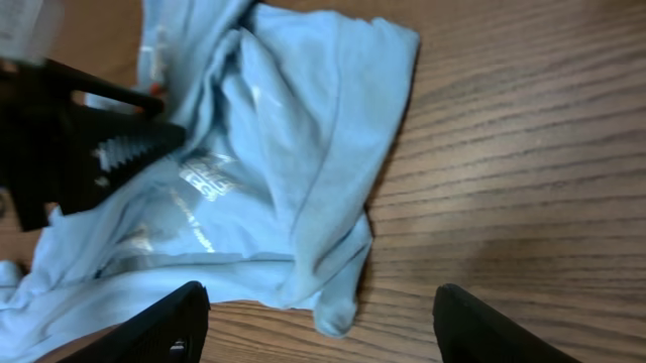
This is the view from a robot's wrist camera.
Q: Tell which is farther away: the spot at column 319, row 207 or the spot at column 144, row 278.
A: The spot at column 144, row 278.
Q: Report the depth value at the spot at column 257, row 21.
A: 25.2 cm.
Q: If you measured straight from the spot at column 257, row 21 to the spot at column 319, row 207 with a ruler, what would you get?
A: 15.9 cm.
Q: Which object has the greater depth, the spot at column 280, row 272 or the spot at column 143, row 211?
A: The spot at column 143, row 211.
